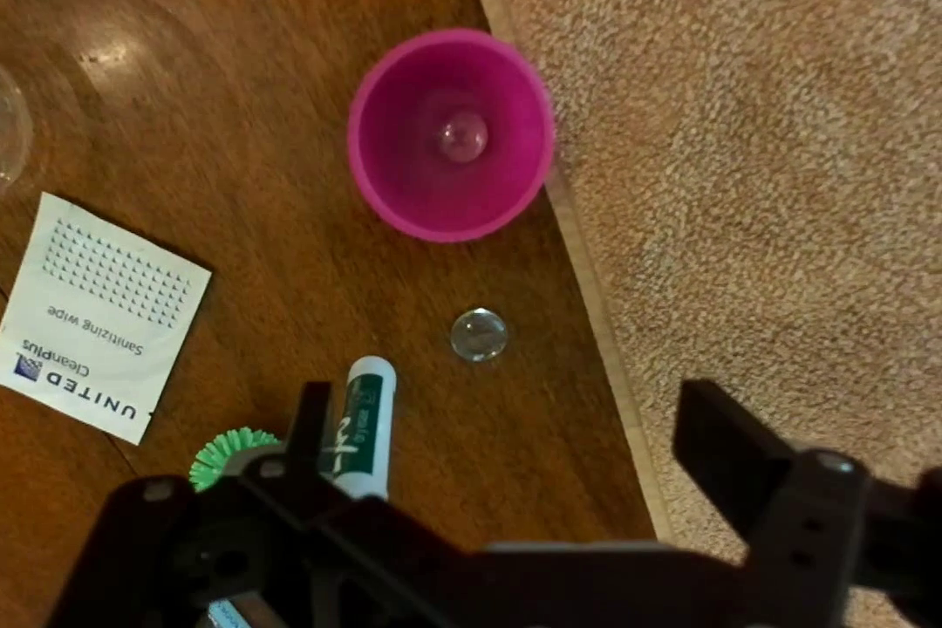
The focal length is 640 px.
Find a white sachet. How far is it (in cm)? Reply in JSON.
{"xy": [97, 324], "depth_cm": 23.9}
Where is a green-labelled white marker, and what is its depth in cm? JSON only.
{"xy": [366, 422], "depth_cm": 19.6}
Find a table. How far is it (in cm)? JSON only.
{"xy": [288, 219], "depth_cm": 22.6}
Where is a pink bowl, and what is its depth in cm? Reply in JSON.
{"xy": [401, 152], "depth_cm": 20.7}
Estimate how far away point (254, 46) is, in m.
0.21
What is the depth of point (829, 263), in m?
0.22
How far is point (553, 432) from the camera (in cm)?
25.1
